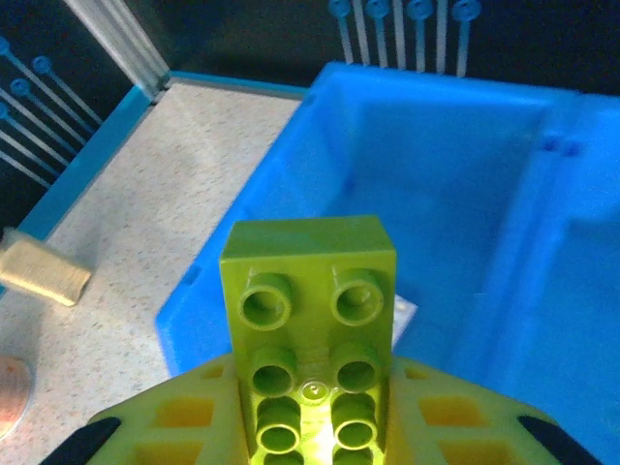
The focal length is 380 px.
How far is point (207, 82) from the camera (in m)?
0.492
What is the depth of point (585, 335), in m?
0.236
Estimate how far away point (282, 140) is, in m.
0.238
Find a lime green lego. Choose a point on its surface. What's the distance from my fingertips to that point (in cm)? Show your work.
Where the fingertips would meet: at (317, 377), depth ~ 9.3 cm
Lime green lego: at (308, 283), depth ~ 7.0 cm
Forward = object depth - fingertip depth = 7.0 - 9.3 = -2.3 cm
Right of the fingertips ~ -0.2 cm
Down from the fingertips ~ -2.6 cm
Straight-line distance = sqrt(forward**2 + right**2 + down**2) = sqrt((-2.3)**2 + (-0.2)**2 + (-2.6)**2) = 3.5 cm
